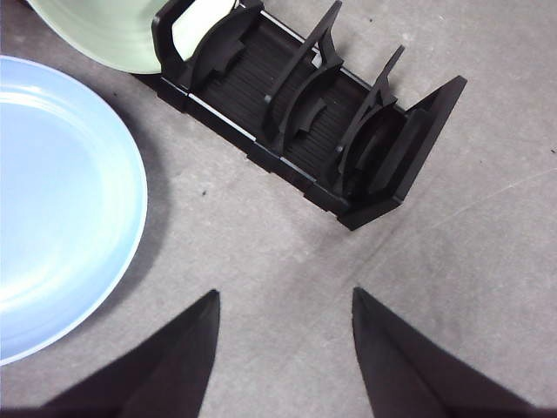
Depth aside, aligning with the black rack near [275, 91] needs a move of 0.7 centimeters left and 5.1 centimeters up.
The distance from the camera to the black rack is 24.9 centimeters.
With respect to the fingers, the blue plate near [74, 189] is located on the left.
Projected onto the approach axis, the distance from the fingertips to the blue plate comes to 15.6 centimeters.
